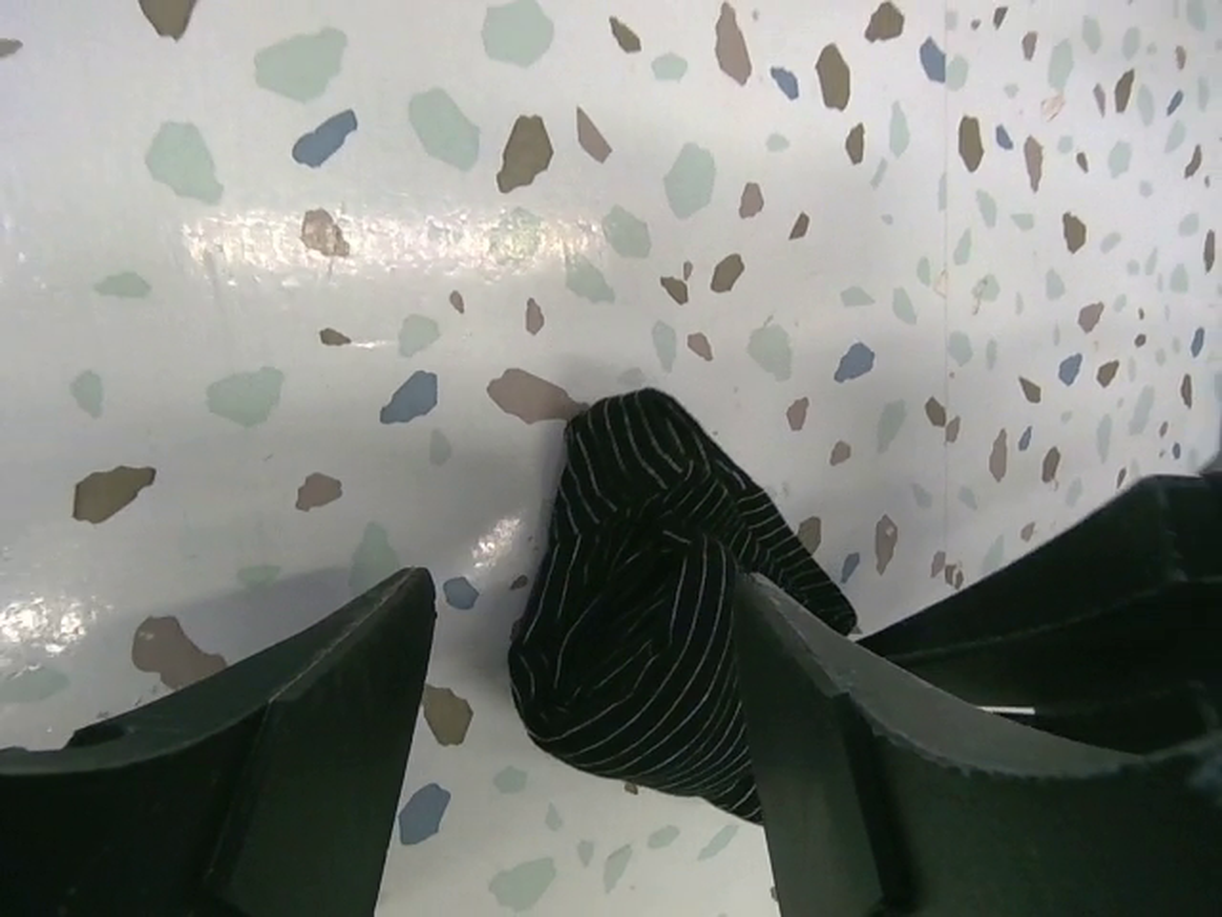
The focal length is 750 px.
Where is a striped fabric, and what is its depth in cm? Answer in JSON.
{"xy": [621, 660], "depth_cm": 17.0}
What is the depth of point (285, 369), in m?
0.158
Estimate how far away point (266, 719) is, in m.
0.077
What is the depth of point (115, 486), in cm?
14.4
